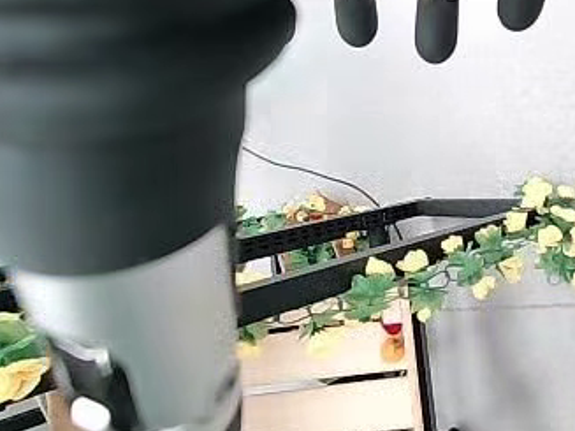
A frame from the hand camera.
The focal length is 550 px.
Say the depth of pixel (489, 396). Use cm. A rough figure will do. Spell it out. Ninety-four centimetres.
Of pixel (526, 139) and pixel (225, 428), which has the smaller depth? Pixel (225, 428).
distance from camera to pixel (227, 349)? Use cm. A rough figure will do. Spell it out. Eight centimetres.
